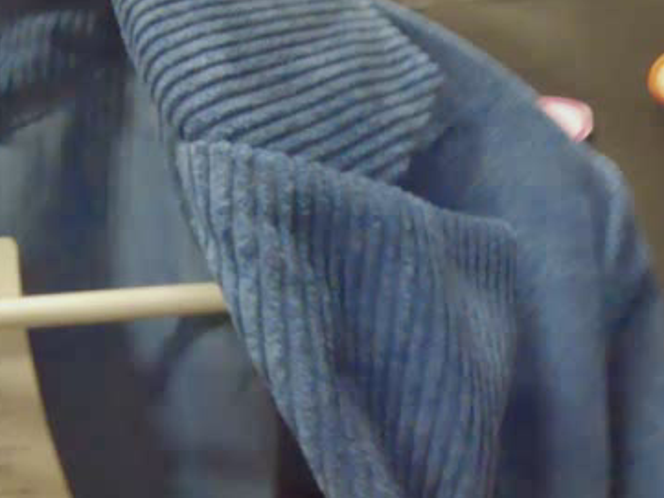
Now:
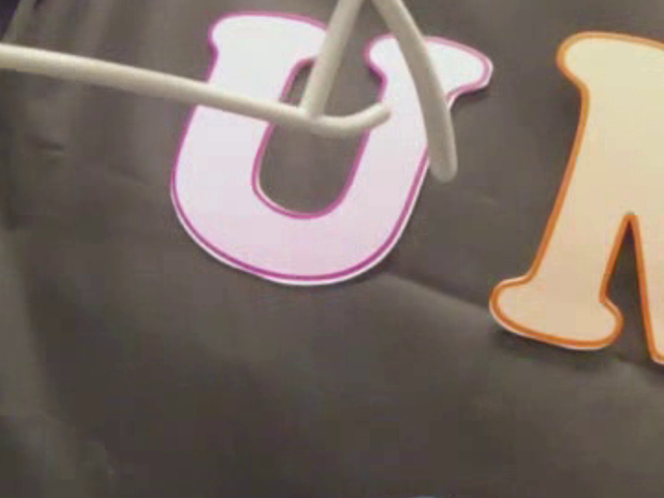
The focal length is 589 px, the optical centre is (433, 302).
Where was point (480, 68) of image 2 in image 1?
[580, 118]
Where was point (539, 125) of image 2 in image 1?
[660, 160]
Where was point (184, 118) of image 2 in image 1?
hidden
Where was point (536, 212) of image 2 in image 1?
out of view
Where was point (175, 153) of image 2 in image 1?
hidden
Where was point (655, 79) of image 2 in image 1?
out of view
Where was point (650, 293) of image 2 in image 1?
out of view
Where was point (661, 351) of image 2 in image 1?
out of view
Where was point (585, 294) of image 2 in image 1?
out of view
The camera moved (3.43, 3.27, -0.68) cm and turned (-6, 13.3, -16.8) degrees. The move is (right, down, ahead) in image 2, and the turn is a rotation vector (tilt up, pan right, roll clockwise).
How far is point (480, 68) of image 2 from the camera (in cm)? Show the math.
Same point in image 1: (580, 118)
Lens distortion: too large to triangulate
Depth ≈ 49.4 cm
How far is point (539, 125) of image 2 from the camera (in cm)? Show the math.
Same point in image 1: (660, 160)
Lens distortion: too large to triangulate
Depth ≈ 48.2 cm
